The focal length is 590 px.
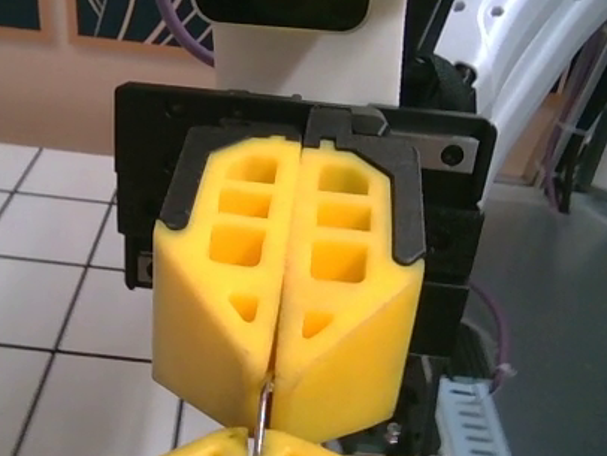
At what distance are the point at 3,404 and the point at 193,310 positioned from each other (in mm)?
351

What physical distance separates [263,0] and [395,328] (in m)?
0.08

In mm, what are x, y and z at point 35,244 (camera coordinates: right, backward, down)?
(-243, -513, 15)

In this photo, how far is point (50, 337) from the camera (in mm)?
432

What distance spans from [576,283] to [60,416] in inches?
19.37

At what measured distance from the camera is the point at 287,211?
4.53 inches

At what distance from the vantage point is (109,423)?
38.3 cm

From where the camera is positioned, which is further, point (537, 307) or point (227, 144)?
point (537, 307)

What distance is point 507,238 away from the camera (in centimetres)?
65.3

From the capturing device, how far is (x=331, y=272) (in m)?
0.11

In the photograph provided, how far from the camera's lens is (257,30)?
0.519 ft

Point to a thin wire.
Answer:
(262, 413)

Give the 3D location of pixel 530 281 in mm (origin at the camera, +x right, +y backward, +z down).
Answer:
(217, -595, 53)

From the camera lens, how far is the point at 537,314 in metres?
0.56

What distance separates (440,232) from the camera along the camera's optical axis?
166mm

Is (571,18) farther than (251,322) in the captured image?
Yes

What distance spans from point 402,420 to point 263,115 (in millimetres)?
317

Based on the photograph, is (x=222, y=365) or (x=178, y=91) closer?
(x=222, y=365)
